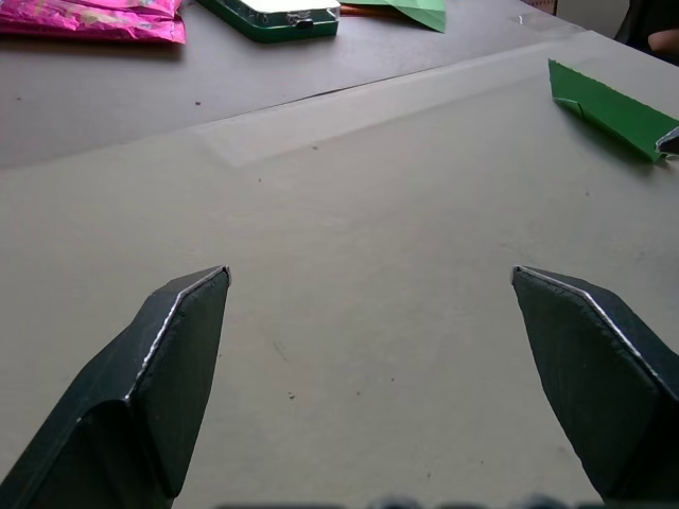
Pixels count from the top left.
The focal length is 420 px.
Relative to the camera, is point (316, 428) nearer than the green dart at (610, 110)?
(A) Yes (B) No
A
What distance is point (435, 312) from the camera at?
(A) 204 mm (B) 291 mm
A
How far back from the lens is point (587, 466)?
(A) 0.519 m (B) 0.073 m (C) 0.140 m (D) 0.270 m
B
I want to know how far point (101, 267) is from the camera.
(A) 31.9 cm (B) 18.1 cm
B
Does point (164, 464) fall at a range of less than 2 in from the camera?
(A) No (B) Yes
A
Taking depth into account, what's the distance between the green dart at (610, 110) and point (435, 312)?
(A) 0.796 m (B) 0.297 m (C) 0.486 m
B
